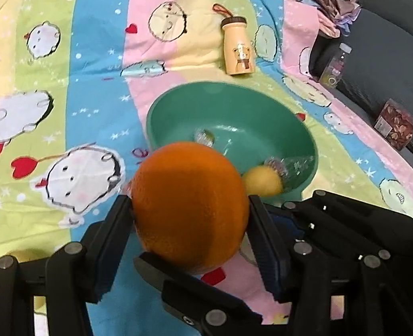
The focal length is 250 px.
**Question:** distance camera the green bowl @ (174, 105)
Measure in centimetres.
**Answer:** approx. 31.6 cm

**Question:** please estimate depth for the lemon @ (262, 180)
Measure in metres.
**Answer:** approx. 0.267 m

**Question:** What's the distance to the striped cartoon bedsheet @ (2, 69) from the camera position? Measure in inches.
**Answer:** approx. 13.5 in

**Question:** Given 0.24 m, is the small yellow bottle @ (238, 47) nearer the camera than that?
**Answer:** no

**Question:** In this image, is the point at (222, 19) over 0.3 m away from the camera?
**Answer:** yes

